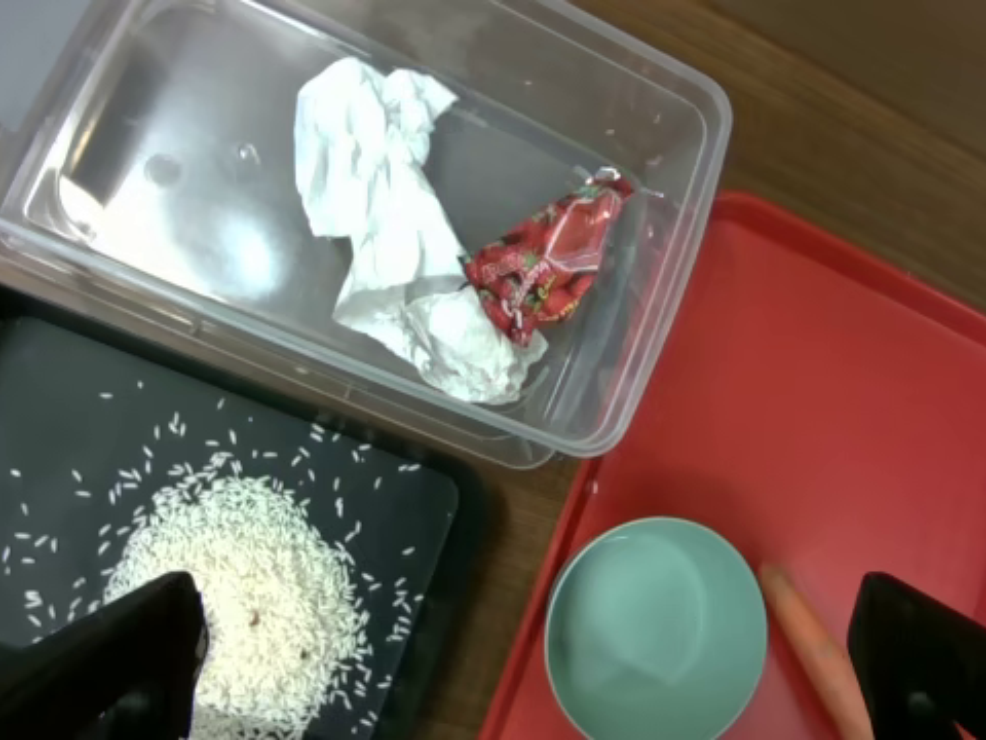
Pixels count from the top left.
Input: Which way is the white tissue @ column 364, row 114 from the fingertips, left or right, and how far? Roughly is fine.
Output: Left by 8 centimetres
Input: Is the red tray @ column 845, row 424 inside 20 centimetres of the manipulator's finger tips? Answer yes or no.
Output: No
Input: whats the distance gripper tips -> the red wrapper @ column 528, row 274
Roughly is fine.
Output: 27 centimetres
Input: From where this photo was taken, how far away is the orange carrot @ column 822, row 656? Roughly is fine.
Output: 37 centimetres
Input: how far do I still have to push forward to be even with the white tissue @ column 364, row 114
Roughly is fine.
Output: 29 centimetres
